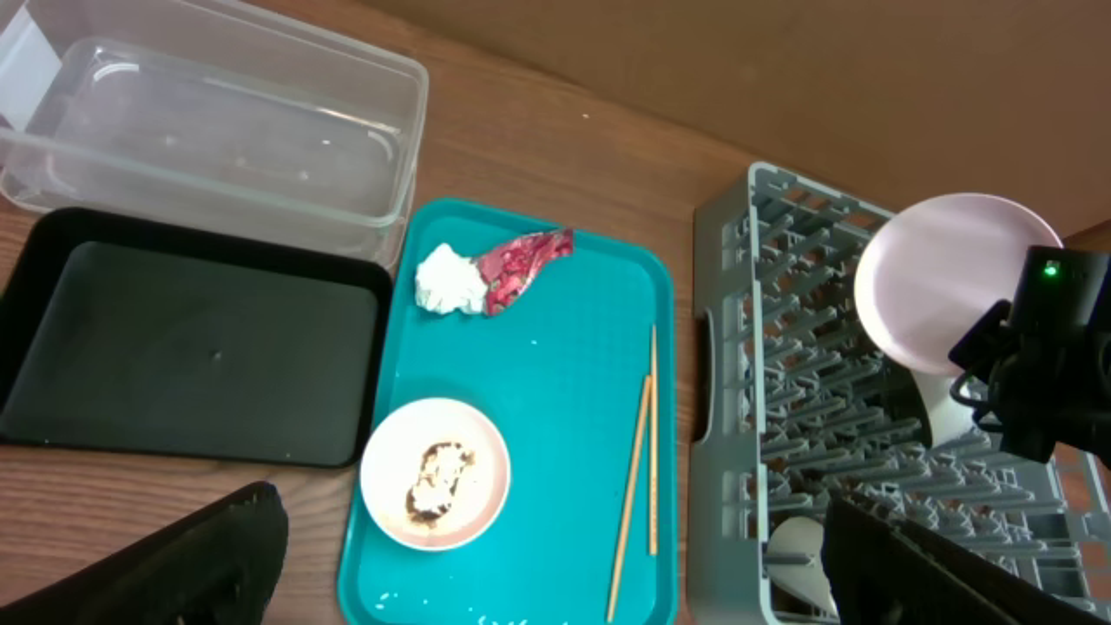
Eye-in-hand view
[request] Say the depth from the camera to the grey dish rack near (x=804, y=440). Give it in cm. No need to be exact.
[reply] 59 cm
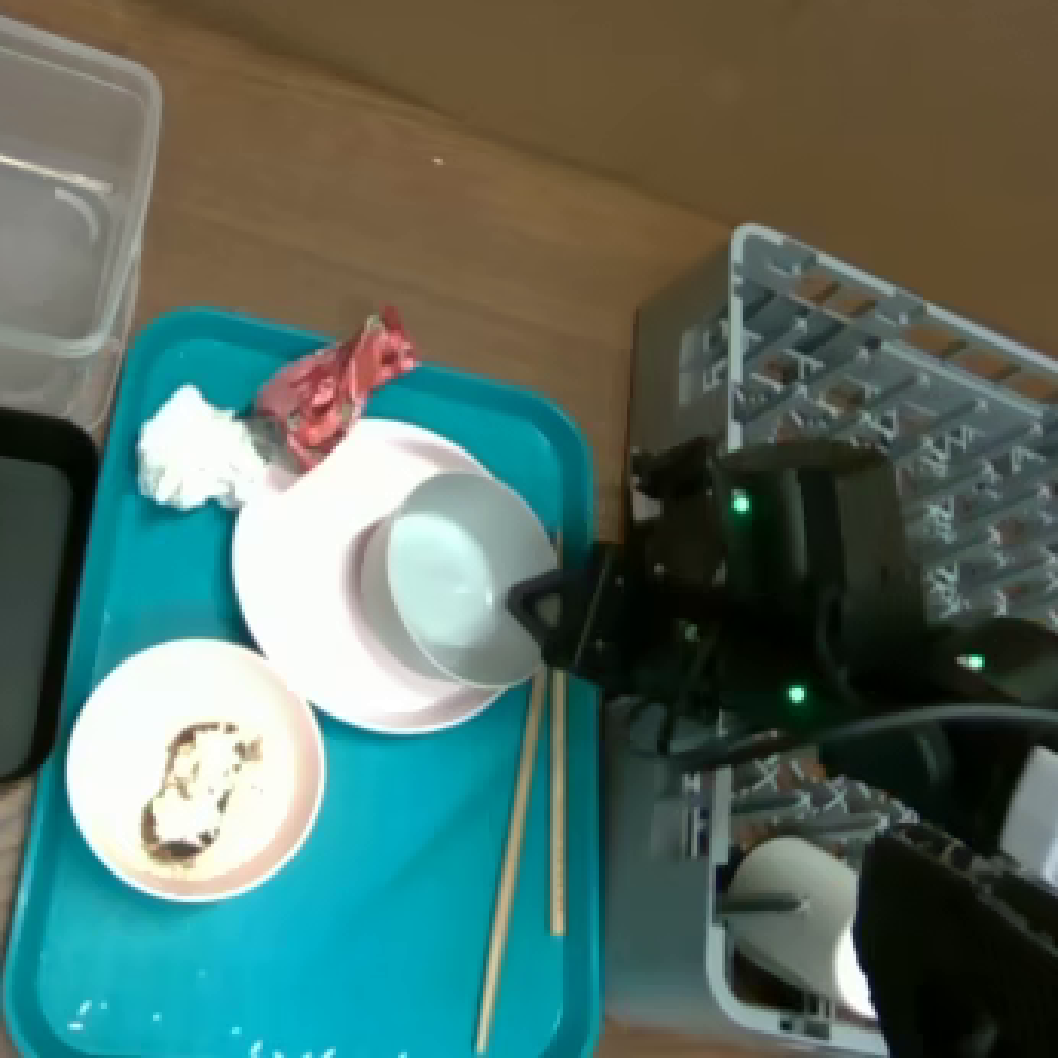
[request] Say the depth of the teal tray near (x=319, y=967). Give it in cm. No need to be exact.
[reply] 49 cm
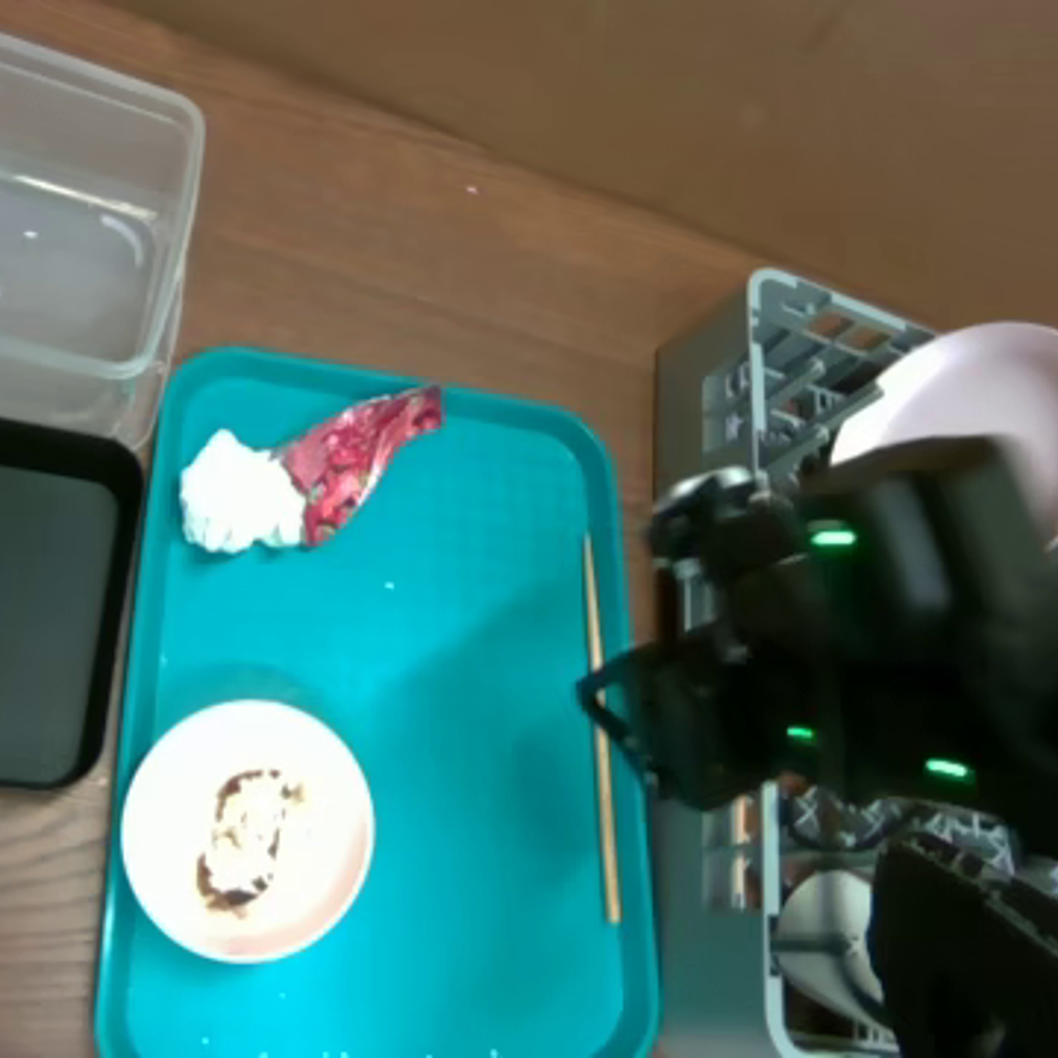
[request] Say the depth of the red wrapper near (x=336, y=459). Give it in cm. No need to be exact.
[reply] 55 cm
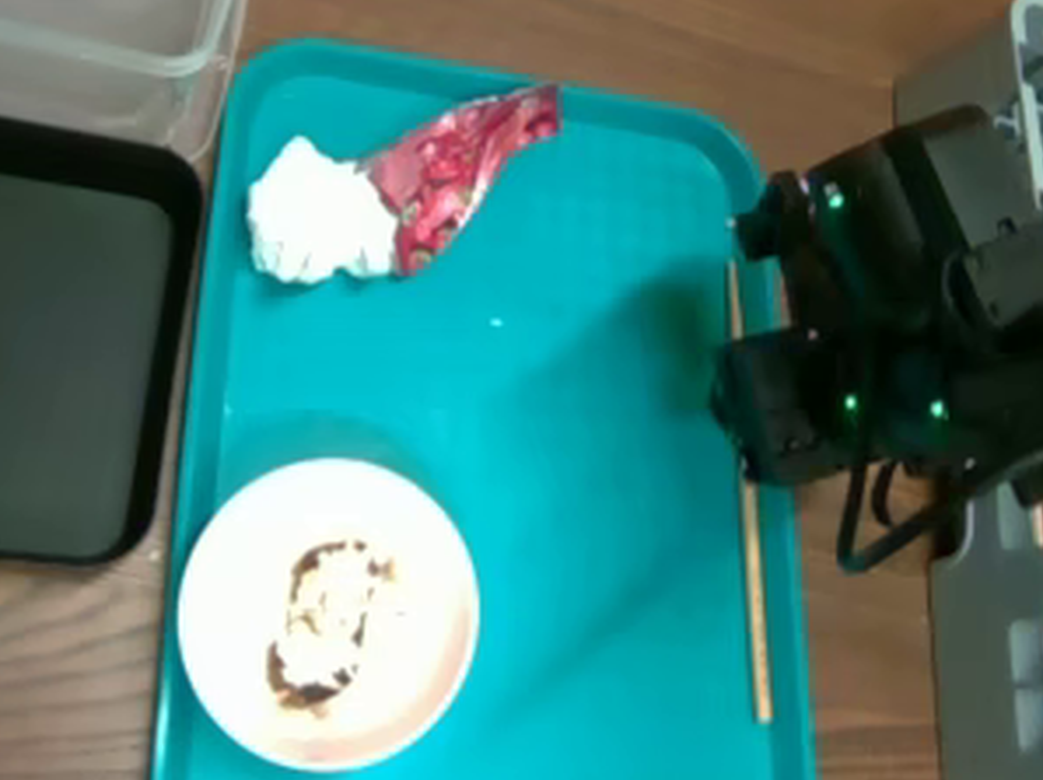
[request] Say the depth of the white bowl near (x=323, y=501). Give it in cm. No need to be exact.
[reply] 48 cm
